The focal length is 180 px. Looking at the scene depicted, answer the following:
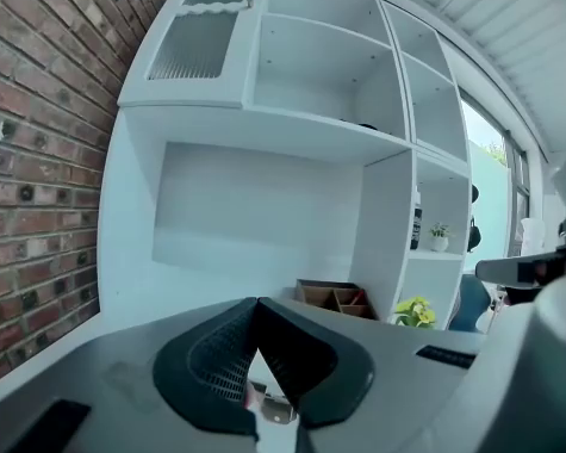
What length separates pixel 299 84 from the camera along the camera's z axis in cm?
55.0

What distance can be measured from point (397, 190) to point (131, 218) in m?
0.70

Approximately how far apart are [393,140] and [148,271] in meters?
0.79

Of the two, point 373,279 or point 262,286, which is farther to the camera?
point 262,286

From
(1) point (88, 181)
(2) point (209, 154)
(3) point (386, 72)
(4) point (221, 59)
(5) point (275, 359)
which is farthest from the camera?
(2) point (209, 154)

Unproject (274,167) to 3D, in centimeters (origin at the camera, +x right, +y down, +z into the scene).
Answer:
(-2.7, -21.1, 62.4)

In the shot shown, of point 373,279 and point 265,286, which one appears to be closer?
point 373,279

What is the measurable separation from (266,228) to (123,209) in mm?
450

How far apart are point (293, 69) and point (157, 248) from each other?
32.10 inches

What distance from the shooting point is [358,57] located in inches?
16.23

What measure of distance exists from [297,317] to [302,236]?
584 mm

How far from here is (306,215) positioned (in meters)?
0.66

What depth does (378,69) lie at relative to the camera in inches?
16.77

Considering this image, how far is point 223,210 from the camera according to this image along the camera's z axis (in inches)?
23.82

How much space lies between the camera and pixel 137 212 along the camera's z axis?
15.79 inches

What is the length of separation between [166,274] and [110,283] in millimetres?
208

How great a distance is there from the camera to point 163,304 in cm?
41.6

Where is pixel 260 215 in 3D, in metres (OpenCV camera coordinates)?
(-0.079, -0.040, 0.632)

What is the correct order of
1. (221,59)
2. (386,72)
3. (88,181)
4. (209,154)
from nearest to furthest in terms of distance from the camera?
(221,59), (88,181), (386,72), (209,154)

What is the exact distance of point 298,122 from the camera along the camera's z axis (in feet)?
1.12

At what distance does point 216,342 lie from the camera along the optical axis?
0.07 m

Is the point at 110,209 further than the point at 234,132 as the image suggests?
No

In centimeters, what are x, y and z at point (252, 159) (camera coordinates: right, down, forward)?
(-10.6, -24.0, 60.5)
